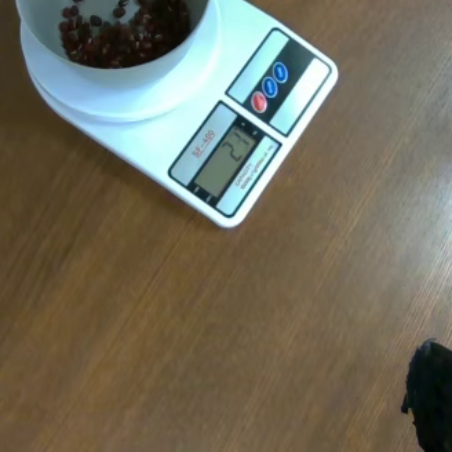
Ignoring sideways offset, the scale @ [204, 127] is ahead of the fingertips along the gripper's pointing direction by 24.0 centimetres.
